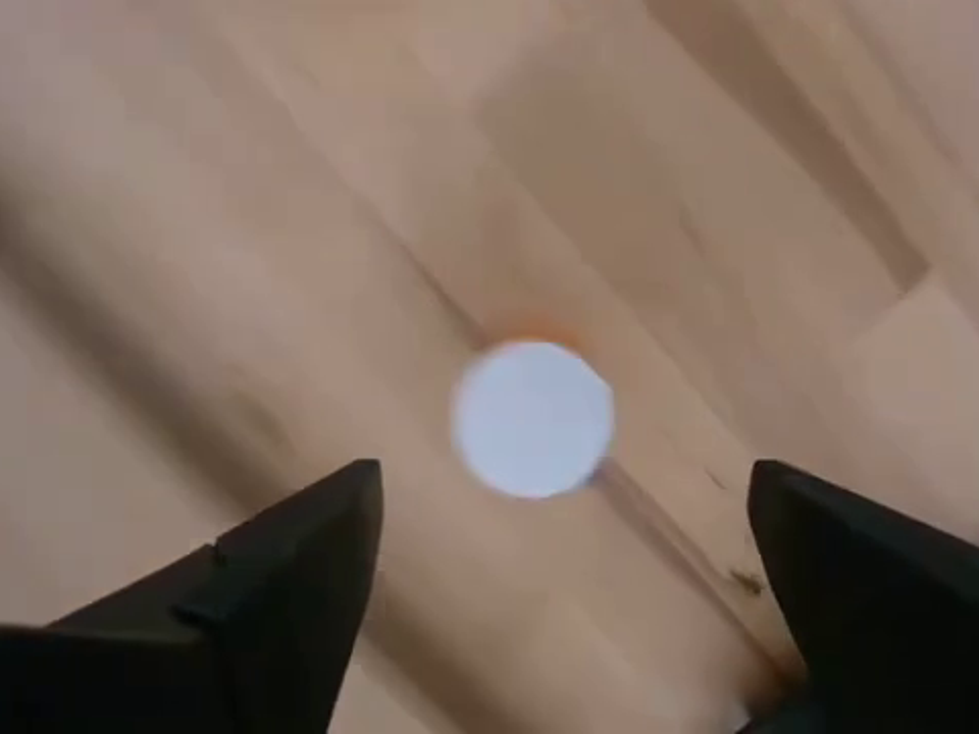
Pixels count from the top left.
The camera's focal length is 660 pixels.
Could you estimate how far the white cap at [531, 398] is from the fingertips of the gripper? About 0.077 m.
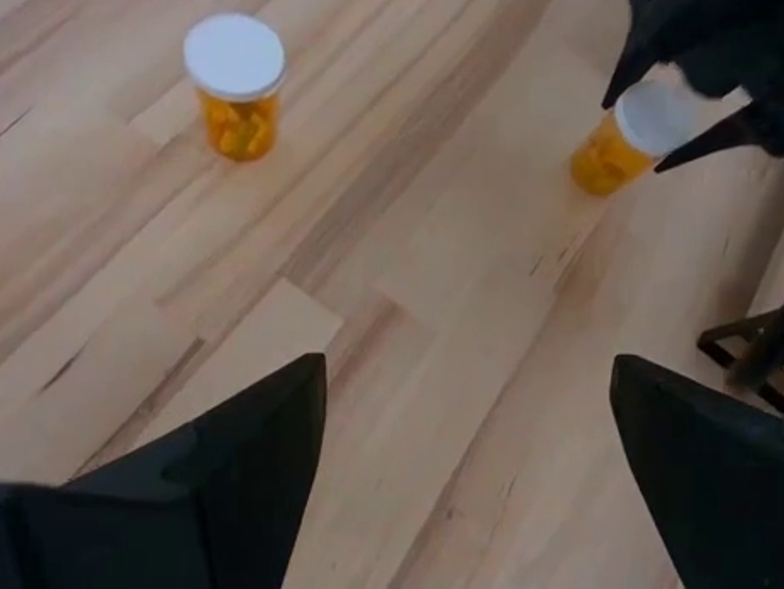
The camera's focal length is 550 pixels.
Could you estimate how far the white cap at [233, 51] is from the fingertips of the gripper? About 0.222 m.
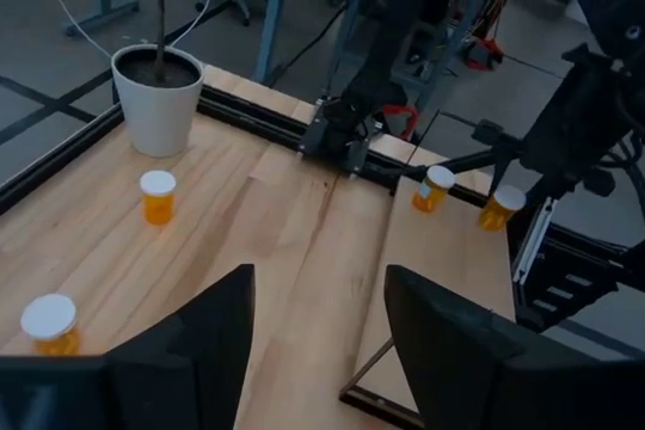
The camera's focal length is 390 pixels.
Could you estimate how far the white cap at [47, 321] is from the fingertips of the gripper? About 0.356 m.
